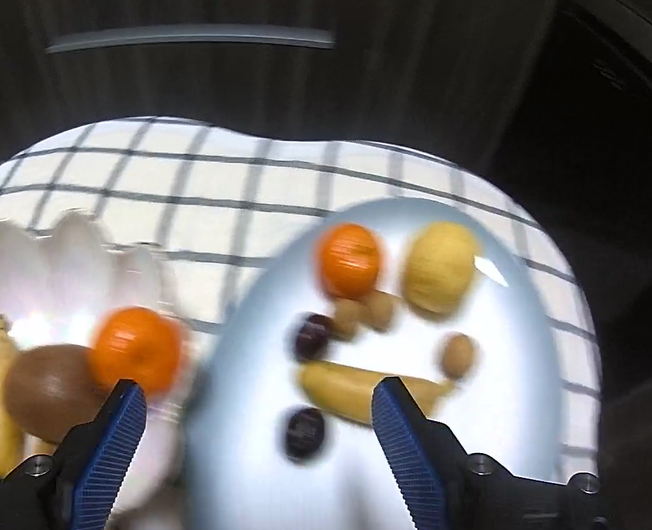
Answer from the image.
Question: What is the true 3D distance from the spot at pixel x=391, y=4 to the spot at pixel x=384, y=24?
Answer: 0.045 m

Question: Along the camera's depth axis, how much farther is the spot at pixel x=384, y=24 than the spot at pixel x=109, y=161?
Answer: 0.327 m

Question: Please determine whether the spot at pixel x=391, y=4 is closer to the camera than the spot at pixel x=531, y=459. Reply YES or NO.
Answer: NO

